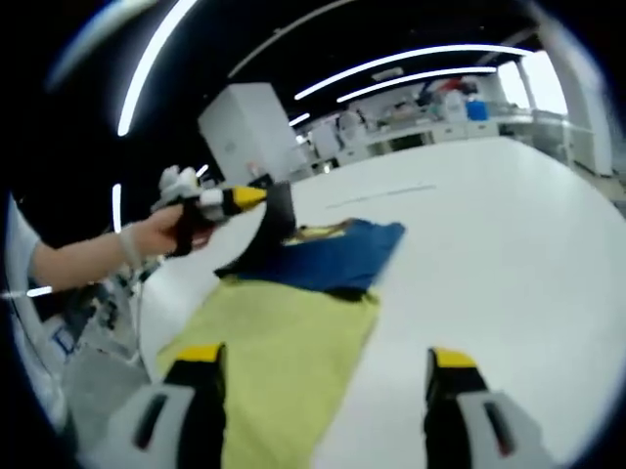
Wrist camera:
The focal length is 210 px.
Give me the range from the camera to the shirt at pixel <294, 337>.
21.0 centimeters
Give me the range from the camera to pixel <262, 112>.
257.8 centimeters
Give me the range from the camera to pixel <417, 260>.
23.6 centimeters
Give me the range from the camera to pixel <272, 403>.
14.7 centimeters
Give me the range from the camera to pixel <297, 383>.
15.9 centimeters
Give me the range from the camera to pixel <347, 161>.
230.0 centimeters
